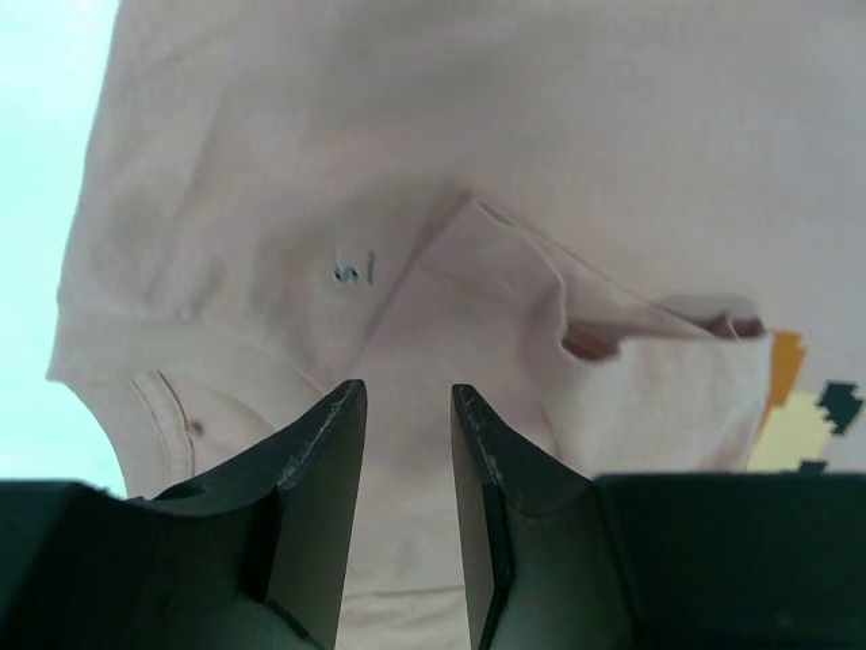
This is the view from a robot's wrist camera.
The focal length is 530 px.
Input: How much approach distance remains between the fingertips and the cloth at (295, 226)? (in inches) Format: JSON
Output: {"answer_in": 1.9}
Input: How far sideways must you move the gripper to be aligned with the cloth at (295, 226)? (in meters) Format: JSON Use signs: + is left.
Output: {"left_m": 0.036}
